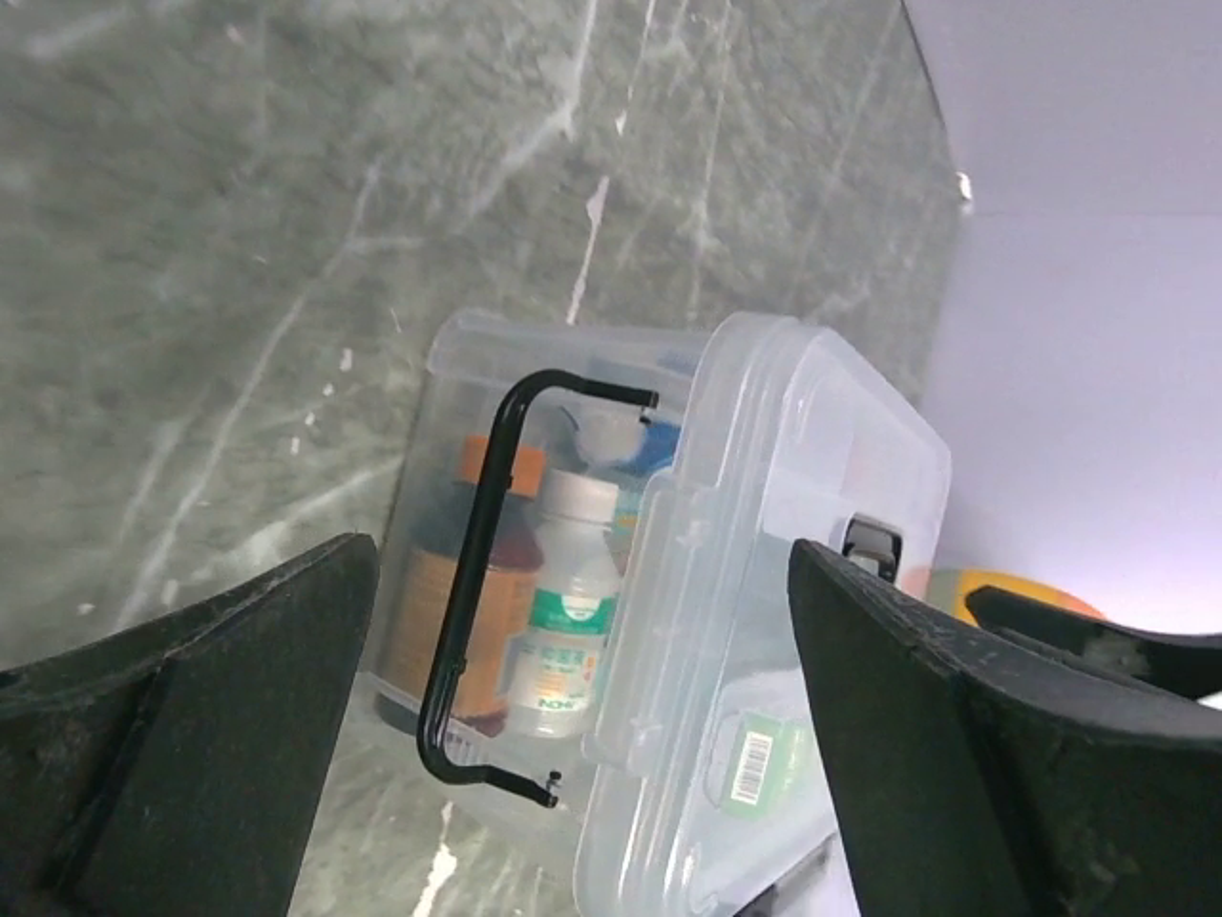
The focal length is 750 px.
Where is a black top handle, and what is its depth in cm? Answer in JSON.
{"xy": [510, 415], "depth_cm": 18.6}
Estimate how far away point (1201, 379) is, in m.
0.726
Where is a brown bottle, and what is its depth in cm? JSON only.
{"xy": [506, 597], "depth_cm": 20.5}
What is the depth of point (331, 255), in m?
0.221
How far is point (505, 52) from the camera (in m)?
0.259
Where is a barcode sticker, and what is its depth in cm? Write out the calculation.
Position in the image: (757, 746)
Opposite edges: (743, 804), (760, 733)
Apparent size = sqrt((760 - 743)^2 + (804 - 733)^2) = 73 px
Physical size: about 2.3 cm
Depth = focal length * physical size / apparent size = 750 * 2.3 / 73 = 23.6 cm
